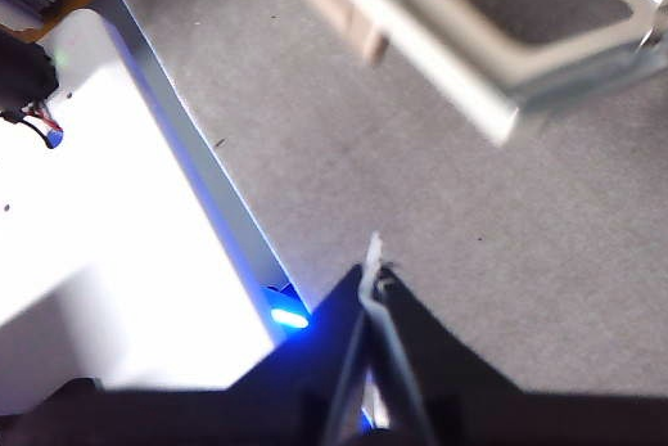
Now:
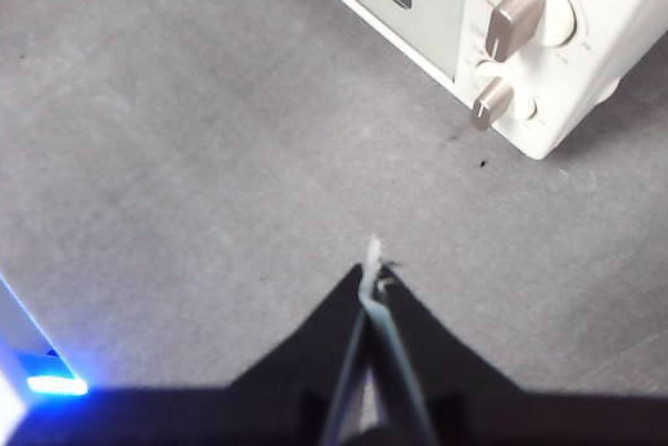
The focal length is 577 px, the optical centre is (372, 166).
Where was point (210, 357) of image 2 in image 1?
hidden
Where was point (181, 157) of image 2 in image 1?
[408, 114]
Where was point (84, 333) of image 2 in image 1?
[315, 269]
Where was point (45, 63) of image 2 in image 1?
[292, 23]
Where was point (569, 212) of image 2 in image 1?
out of view
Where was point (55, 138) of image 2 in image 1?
[298, 91]
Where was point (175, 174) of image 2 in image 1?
[401, 129]
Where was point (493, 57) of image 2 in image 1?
out of view
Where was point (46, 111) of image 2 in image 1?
[292, 66]
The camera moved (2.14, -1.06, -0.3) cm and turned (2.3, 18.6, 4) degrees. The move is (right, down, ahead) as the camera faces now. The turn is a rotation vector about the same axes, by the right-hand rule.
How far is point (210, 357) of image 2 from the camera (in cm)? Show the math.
In image 1: hidden, so can't triangulate
Depth by eye ≈ 33.2 cm
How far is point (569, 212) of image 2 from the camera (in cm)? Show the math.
In image 1: out of view, so can't triangulate
Depth by eye ≈ 34.3 cm
